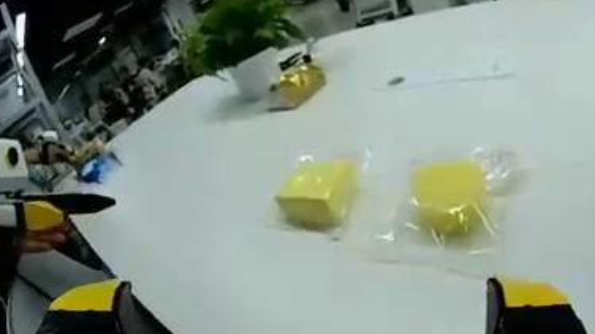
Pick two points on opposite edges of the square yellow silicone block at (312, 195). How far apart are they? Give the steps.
Actual size ~ 9.6 cm
Edges: (277, 195), (353, 195)
Size in the image = 353 - 277 = 76 px
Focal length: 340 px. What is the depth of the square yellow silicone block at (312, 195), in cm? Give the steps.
Depth = focal length * actual size / size in the image = 340 * 9.6 / 76 = 42.9 cm
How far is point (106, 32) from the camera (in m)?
4.977
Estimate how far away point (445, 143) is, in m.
0.432
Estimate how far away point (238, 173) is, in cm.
63.0
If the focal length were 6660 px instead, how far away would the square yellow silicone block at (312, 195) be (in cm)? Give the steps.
Depth = focal length * actual size / size in the image = 6660 * 9.6 / 76 = 841.3 cm
